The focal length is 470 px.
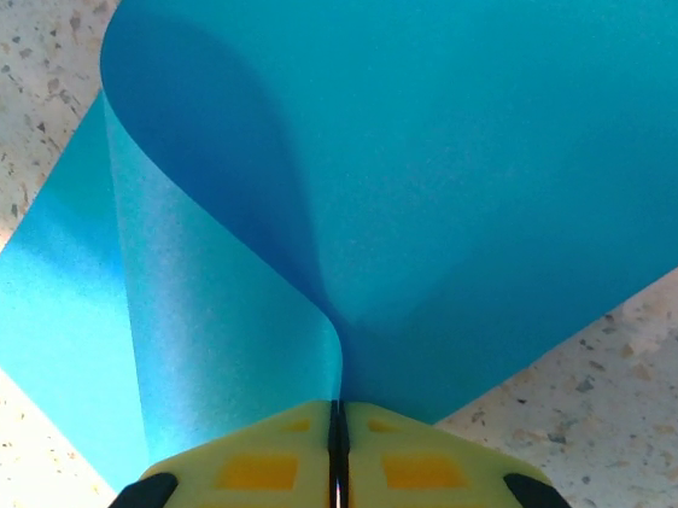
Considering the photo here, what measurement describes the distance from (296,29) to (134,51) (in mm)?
33

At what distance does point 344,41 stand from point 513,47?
1.06 inches

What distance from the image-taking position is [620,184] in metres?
0.073

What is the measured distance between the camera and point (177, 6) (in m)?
0.084

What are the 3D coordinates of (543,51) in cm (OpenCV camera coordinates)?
(3.1, -3.1, 7.1)

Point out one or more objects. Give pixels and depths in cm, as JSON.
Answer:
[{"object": "sheet", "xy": [450, 159], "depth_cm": 7.9}]

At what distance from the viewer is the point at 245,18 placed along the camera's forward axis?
8.2cm

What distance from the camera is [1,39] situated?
99mm

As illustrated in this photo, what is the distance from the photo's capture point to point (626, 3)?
2.62 inches

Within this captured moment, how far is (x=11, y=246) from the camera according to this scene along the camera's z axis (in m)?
0.114

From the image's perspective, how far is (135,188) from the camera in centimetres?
9.7

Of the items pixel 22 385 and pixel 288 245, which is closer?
pixel 288 245

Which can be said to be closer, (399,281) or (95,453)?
(399,281)

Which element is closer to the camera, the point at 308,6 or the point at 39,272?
the point at 308,6

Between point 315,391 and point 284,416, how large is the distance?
0.017 m

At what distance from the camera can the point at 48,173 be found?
0.105 metres

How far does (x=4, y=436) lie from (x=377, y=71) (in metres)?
0.145

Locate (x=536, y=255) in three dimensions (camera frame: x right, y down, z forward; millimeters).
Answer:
(33, 0, 79)
